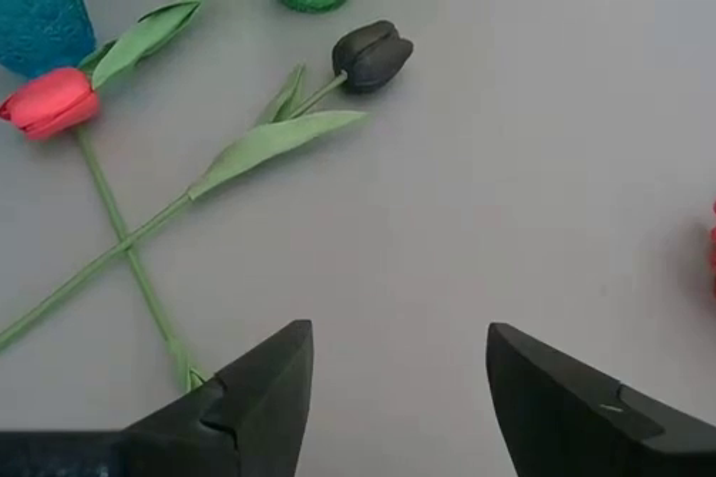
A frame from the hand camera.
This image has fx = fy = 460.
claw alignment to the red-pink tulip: 17 centimetres to the left, 5 centimetres up
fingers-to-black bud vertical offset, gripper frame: 7 centimetres up
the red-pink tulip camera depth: 23 centimetres
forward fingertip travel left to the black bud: 18 centimetres
